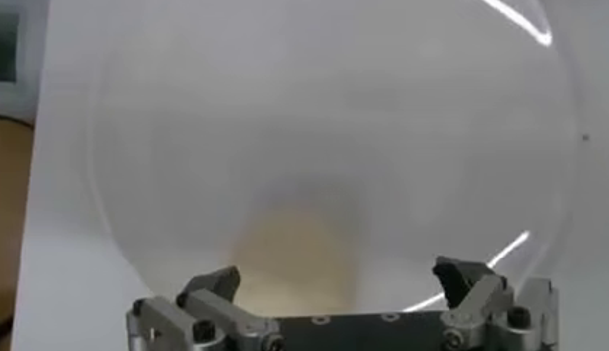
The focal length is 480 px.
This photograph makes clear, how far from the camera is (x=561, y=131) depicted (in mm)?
329

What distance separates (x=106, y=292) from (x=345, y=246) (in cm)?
16.1

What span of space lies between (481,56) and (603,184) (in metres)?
0.12

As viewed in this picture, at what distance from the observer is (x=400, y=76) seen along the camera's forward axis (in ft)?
1.08

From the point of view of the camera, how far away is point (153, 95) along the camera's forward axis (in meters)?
0.32

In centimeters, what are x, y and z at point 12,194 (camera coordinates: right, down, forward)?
(-63.8, 4.1, 105.2)

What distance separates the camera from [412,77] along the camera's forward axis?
32.9cm

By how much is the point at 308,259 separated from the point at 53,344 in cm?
17.9

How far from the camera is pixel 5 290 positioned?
1.04 metres

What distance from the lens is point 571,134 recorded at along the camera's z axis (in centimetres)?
32.9

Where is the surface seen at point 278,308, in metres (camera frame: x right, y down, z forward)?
(-0.015, 0.077, 0.281)

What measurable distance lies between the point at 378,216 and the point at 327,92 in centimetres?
9.1

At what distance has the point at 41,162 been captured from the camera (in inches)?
12.79

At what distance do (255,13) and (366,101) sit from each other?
9.7 centimetres

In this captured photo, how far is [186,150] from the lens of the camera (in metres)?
0.32

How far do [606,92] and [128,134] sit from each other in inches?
13.25

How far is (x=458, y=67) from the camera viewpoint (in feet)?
1.08

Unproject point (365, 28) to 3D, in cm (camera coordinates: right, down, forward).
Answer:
(4.2, -10.2, 32.9)
